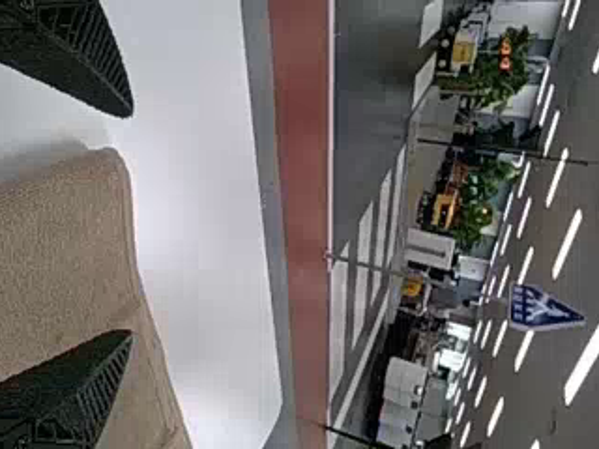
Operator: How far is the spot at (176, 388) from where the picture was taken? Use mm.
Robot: About 477 millimeters.
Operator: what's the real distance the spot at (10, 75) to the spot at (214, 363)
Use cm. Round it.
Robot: About 42 centimeters.
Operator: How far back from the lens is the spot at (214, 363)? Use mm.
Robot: About 546 millimeters.
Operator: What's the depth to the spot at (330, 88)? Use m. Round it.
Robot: About 2.99 meters.
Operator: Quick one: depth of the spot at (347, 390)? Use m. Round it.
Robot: About 5.80 meters.
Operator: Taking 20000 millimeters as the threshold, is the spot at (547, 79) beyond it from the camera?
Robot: No.
